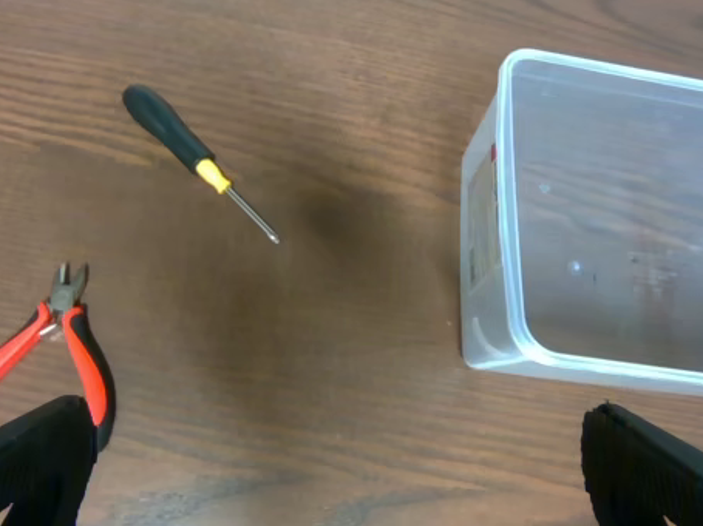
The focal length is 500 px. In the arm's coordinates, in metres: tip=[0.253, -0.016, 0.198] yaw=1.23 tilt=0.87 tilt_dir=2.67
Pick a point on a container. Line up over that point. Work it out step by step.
Container: pixel (648, 181)
Going straight down, the gripper lands at: (281, 452)
Error right in the picture ≈ 0.275 m
Error up in the picture ≈ 0.202 m
Picture right, in the arm's axes = (cos(yaw), sin(yaw)) = (cos(1.23), sin(1.23)) = (0.334, 0.942)
Picture up, in the arm's axes = (-sin(yaw), cos(yaw)) = (-0.942, 0.334)
Move = error right × picture right + error up × picture up = 0.275 × (0.334, 0.942) + 0.202 × (-0.942, 0.334) = (-0.098, 0.327) m
Goal = tip + move = (0.253, -0.016) + (-0.098, 0.327) = (0.155, 0.311) m
Length of the move = √((-0.098)² + 0.327²) = 0.341 m
Lined up already (within 0.02 m)? 0.341 ≥ 0.02, so no
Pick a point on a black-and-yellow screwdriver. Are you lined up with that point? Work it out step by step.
Black-and-yellow screwdriver: pixel (146, 104)
Going straight down, the gripper lands at: (281, 452)
Error right in the picture ≈ -0.106 m
Error up in the picture ≈ 0.221 m
Picture right, in the arm's axes = (cos(yaw), sin(yaw)) = (cos(1.23), sin(1.23)) = (0.334, 0.942)
Picture up, in the arm's axes = (-sin(yaw), cos(yaw)) = (-0.942, 0.334)
Move = error right × picture right + error up × picture up = -0.106 × (0.334, 0.942) + 0.221 × (-0.942, 0.334) = (-0.244, -0.026) m
Goal = tip + move = (0.253, -0.016) + (-0.244, -0.026) = (0.009, -0.042) m
Length of the move = √((-0.244)² + (-0.026)²) = 0.245 m
Lined up (within 0.02 m)? 0.245 ≥ 0.02, so no
